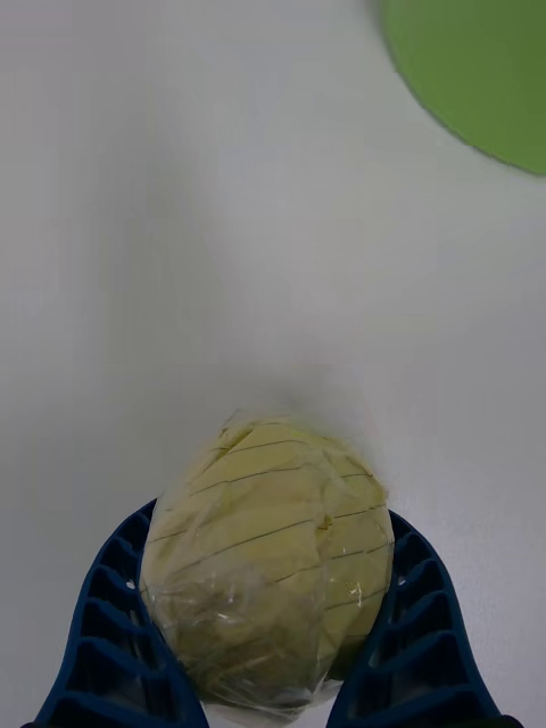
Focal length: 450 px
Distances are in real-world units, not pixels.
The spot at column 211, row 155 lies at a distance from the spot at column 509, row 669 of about 20.8 cm.
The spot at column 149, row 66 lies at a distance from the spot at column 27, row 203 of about 7.5 cm.
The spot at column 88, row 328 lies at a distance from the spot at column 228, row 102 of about 10.5 cm.
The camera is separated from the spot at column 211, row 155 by 17.5 cm.
